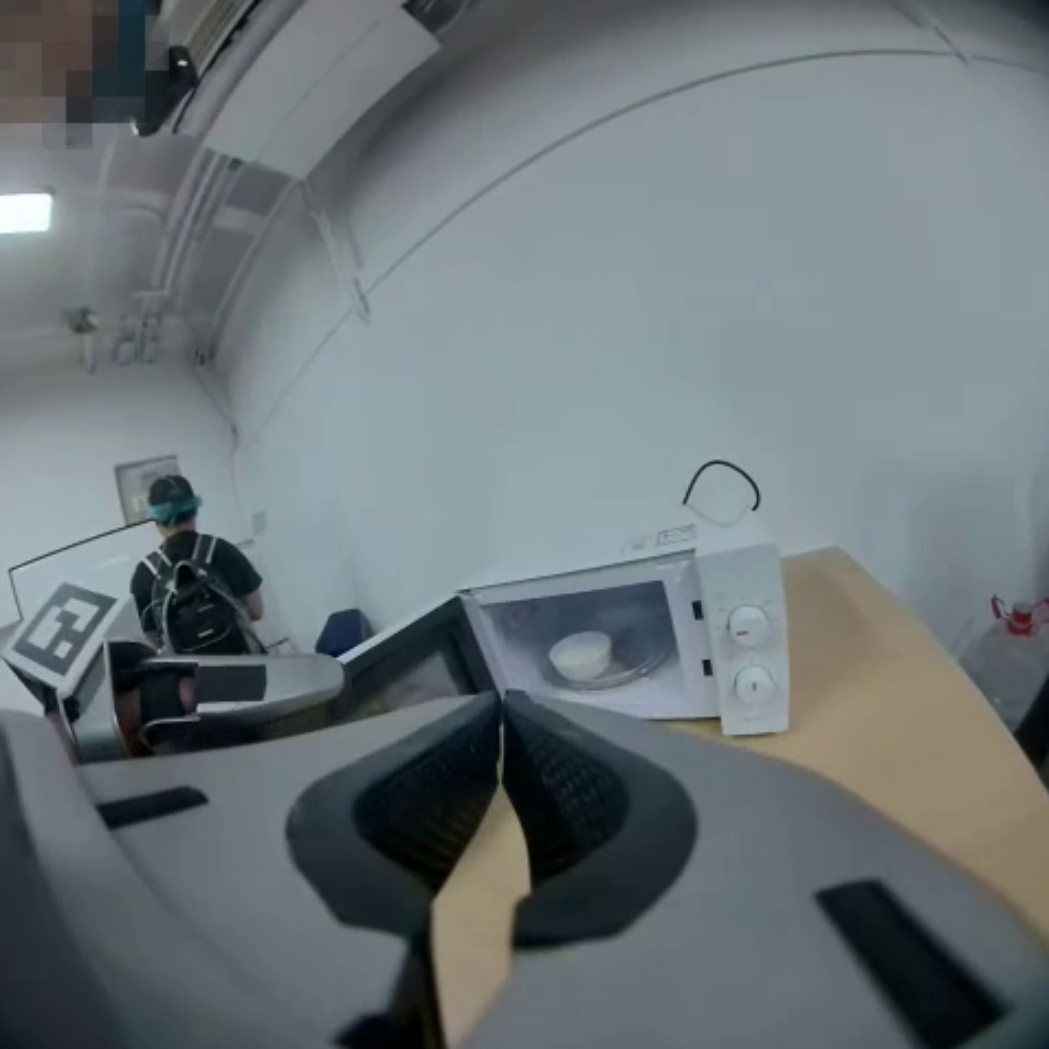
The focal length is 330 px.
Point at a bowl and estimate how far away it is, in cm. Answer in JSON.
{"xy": [579, 658], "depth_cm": 45.4}
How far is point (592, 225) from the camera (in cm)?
71.2
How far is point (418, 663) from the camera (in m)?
0.411
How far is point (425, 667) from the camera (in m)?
0.417
